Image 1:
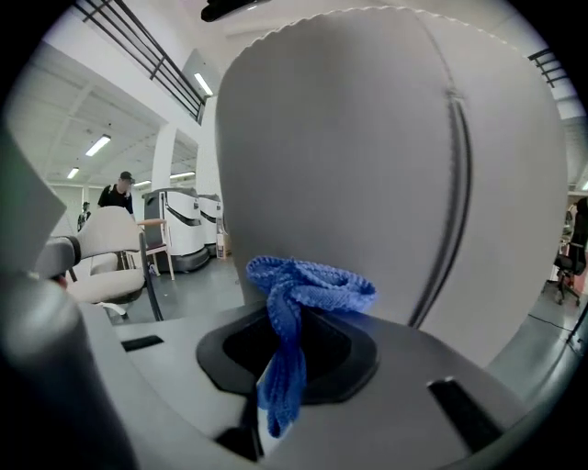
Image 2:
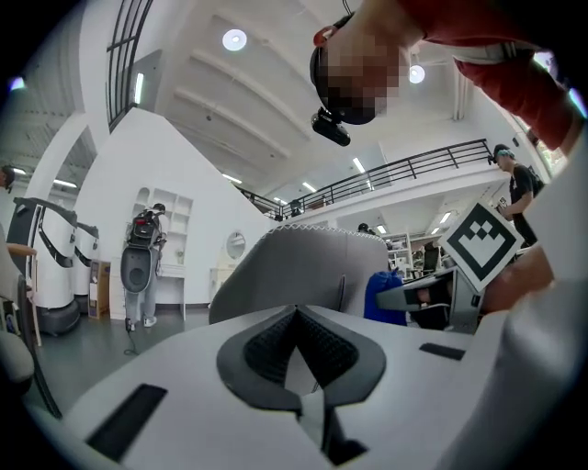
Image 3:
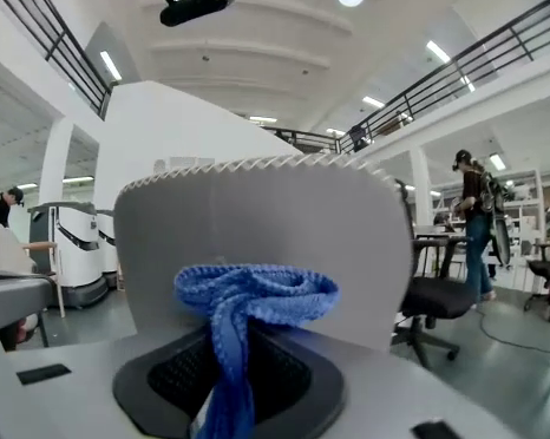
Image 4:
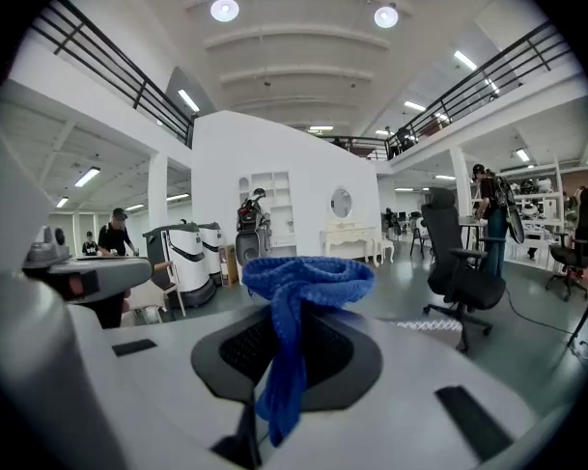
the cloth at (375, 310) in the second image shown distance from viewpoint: 0.17 metres
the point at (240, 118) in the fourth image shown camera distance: 2.48 metres
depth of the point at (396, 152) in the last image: 3.75 metres
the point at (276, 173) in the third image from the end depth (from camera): 6.41 metres
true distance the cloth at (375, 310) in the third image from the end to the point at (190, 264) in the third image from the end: 2.58 metres
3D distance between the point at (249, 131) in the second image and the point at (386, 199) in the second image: 5.05 metres
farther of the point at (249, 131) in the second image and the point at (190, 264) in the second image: The point at (249, 131) in the second image
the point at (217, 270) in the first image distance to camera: 1.60 metres
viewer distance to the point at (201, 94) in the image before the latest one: 5.24 metres
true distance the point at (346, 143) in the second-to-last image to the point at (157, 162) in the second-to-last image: 4.92 metres
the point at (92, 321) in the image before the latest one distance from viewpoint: 0.84 metres
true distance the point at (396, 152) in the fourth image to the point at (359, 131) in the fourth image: 2.72 metres
